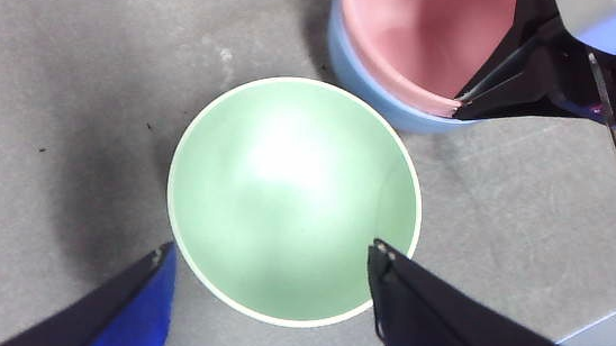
How far are the tips of the gripper jaws from the green bowl at (x=293, y=200) (centimeters)? No need to be exact.
Roughly 23 cm
